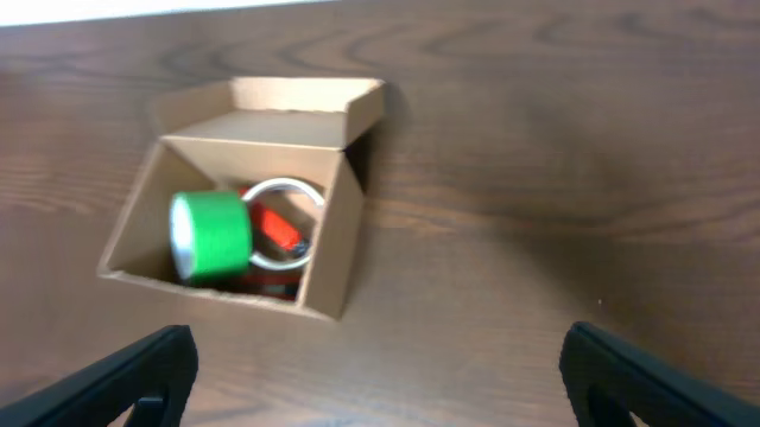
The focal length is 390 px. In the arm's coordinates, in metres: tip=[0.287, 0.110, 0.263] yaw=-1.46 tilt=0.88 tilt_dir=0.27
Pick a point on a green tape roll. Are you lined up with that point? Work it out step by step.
Green tape roll: pixel (211, 236)
Going straight down, the gripper lands at: (438, 380)
Gap right in the image ≈ -0.180 m
Gap up in the image ≈ 0.111 m
Image right, in the arm's axes = (cos(yaw), sin(yaw)) = (cos(-1.46), sin(-1.46)) = (0.111, -0.994)
Image up, in the arm's axes = (-sin(yaw), cos(yaw)) = (0.994, 0.111)
Move = gap right × image right + gap up × image up = -0.180 × (0.111, -0.994) + 0.111 × (0.994, 0.111) = (0.090, 0.191) m
Goal = tip + move = (0.287, 0.110) + (0.090, 0.191) = (0.377, 0.301) m
Length of the move = √(0.090² + 0.191²) = 0.211 m
Lined up (within 0.02 m)? 0.211 ≥ 0.02, so no
